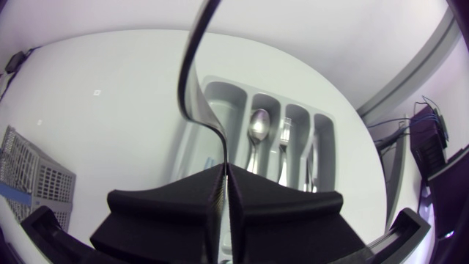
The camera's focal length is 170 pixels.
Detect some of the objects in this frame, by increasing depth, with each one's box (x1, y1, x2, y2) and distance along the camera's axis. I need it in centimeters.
silver spoon: [247, 109, 270, 174]; 30.7 cm
gray cutlery tray: [171, 76, 336, 191]; 33.1 cm

